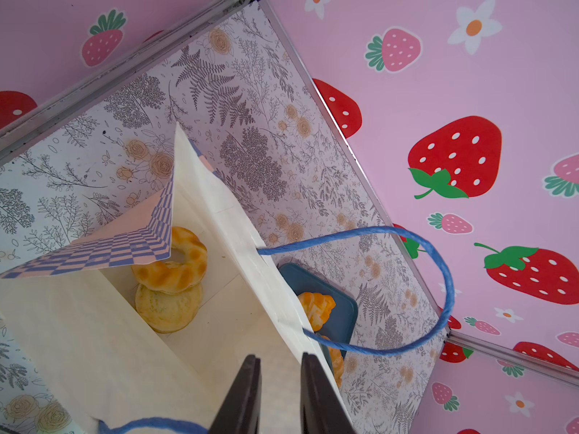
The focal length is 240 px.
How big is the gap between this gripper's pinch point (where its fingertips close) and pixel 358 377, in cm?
62.4

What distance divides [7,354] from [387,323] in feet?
2.397

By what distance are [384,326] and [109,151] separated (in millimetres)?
706

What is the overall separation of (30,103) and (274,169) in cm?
35.9

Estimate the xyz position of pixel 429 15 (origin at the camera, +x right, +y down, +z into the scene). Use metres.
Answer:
(0.208, -0.280, 0.376)

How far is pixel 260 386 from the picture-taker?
84 millimetres

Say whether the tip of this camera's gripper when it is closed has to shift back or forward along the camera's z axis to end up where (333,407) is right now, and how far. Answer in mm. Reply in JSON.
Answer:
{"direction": "back", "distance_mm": 29}

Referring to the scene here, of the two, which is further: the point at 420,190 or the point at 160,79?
the point at 420,190

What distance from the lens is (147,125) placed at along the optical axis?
377mm

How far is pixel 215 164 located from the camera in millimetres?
428

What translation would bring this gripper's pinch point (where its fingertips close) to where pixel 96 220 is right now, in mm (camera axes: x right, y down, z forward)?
(-272, -49, 244)

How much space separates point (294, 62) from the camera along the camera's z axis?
1.747 ft

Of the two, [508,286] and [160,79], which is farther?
[508,286]

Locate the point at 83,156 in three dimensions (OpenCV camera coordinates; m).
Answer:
(-0.286, -0.079, 0.334)

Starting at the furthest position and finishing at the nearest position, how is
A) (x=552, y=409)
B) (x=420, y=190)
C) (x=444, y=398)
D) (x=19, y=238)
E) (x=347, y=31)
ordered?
(x=444, y=398), (x=552, y=409), (x=420, y=190), (x=347, y=31), (x=19, y=238)

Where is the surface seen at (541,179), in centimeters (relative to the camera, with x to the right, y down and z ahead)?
(42.5, -5.8, 42.2)

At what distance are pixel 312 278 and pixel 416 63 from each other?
0.418 metres

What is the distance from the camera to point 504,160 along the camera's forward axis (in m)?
0.436

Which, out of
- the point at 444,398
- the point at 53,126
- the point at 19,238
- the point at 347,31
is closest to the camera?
the point at 19,238

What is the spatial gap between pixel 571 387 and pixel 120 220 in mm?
1109

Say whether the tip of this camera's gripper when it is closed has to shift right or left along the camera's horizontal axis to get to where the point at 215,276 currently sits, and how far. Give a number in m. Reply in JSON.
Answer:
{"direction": "left", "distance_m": 0.129}

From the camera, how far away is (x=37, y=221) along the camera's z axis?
1.004 ft

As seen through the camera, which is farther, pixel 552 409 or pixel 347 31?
pixel 552 409

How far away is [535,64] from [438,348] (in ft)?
2.516

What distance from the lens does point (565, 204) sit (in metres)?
0.423

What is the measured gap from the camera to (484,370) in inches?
29.92

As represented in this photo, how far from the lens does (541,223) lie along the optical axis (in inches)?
18.37
